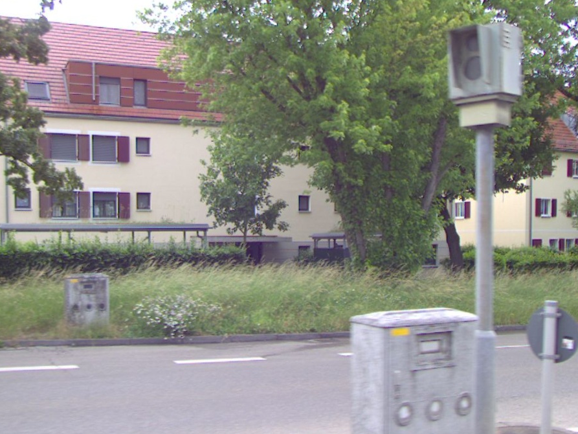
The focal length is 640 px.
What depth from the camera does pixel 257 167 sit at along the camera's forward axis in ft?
97.6

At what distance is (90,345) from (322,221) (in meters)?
28.2

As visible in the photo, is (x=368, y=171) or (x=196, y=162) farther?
(x=196, y=162)

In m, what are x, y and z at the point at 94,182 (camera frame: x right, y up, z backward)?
(-10.02, 1.74, -32.01)

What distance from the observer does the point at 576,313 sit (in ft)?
58.3

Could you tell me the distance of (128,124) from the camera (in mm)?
32919

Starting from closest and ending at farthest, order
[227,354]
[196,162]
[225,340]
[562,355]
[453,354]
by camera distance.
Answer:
[453,354]
[562,355]
[227,354]
[225,340]
[196,162]

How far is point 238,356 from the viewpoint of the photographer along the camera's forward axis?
9904 millimetres

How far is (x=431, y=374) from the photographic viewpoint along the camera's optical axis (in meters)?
4.03

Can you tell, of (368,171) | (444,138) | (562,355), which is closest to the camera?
(562,355)

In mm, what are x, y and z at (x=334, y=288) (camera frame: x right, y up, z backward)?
(1043, -1629, -15212)

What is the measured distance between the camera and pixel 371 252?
18.8 m

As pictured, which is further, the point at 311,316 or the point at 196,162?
the point at 196,162

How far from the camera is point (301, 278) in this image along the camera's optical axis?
15.5 meters

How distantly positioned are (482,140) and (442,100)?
0.39 m

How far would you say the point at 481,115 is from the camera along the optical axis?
450 cm

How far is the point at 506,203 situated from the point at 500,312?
3475 cm

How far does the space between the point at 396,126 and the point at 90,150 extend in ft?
64.5

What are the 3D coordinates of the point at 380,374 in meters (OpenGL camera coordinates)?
(0.54, -0.90, -3.83)

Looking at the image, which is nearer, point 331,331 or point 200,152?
point 331,331

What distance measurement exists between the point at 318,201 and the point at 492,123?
33.4 metres

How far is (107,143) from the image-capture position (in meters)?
32.5

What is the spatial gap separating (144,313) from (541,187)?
43.2 m
